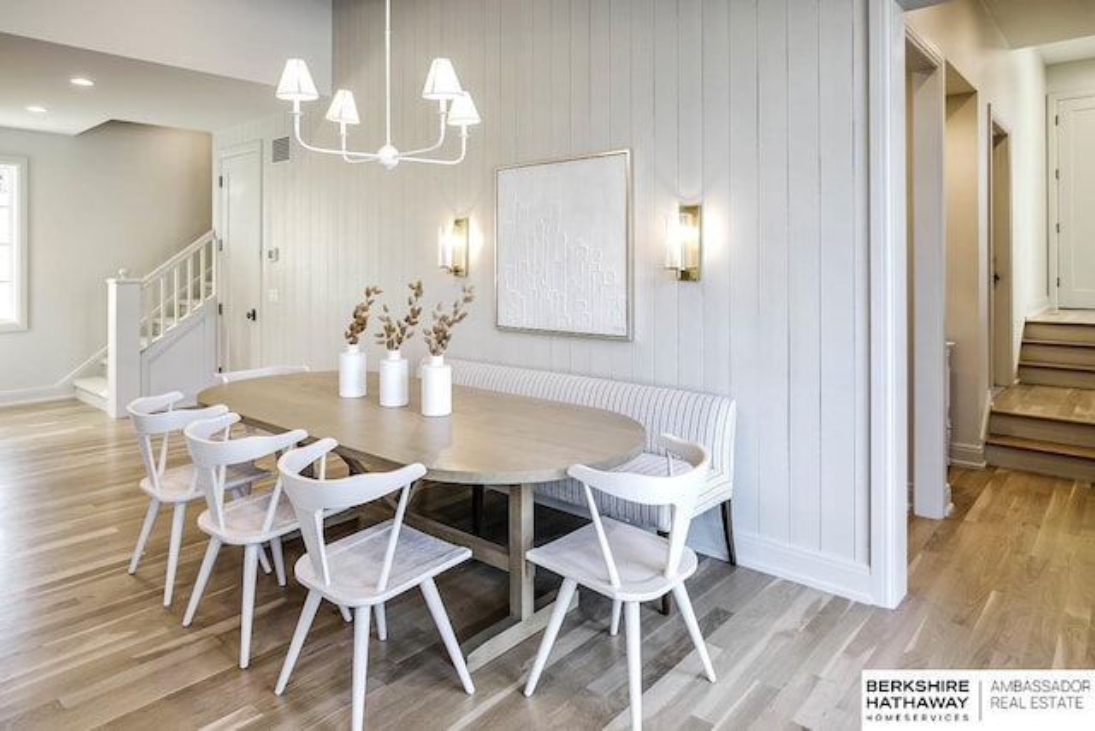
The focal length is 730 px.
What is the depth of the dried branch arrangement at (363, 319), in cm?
326.9
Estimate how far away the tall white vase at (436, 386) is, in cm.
306.2
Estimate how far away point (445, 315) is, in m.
2.962
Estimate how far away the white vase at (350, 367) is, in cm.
347.9
